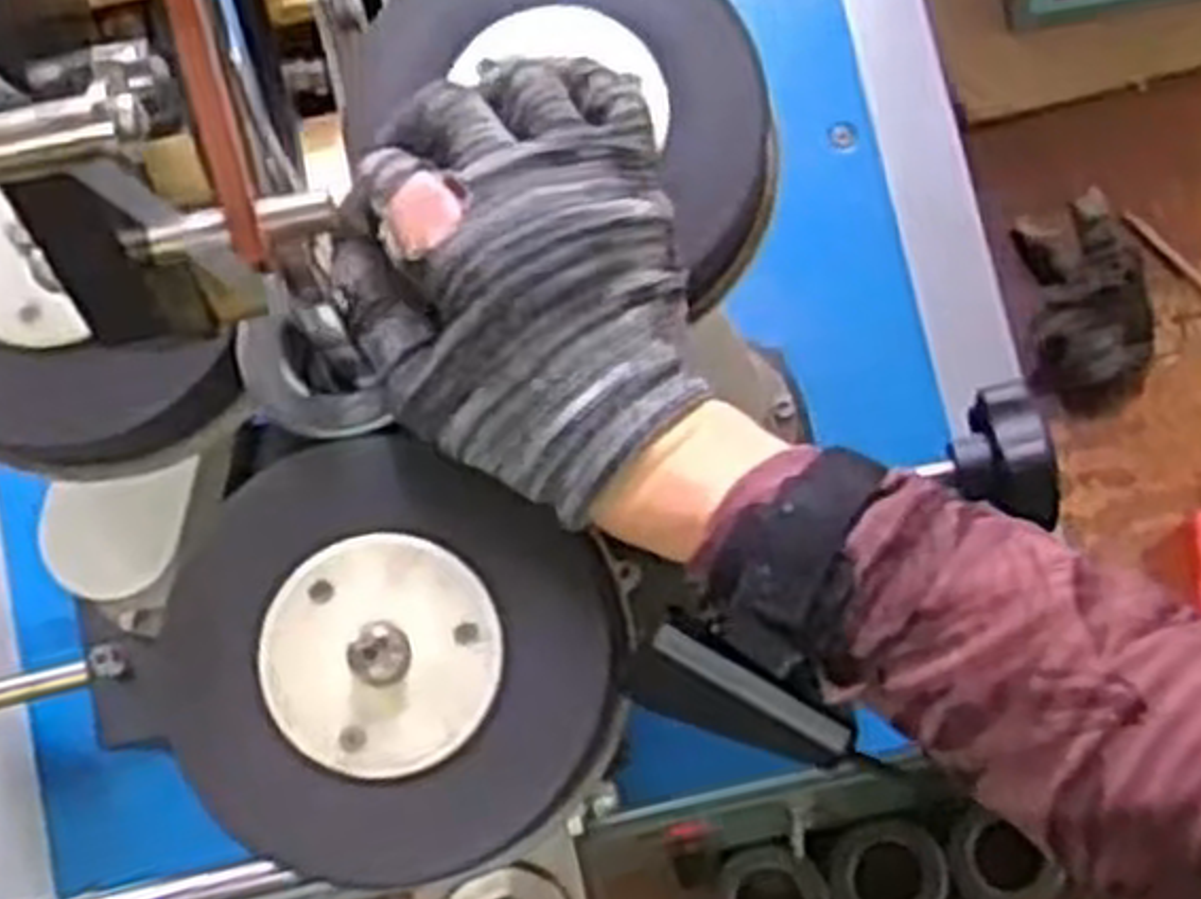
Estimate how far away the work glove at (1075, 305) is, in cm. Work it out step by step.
Edge pixels: (1072, 201), (1101, 416)
True span ~ 12.5 cm
Span in pixels = sqrt((1101 - 1072)**2 + (416 - 201)**2) = 217 px
Focal length ~ 1600 px
Distance = focal length * true span / span in pixels = 1600 * 12.5 / 217 = 92.2 cm
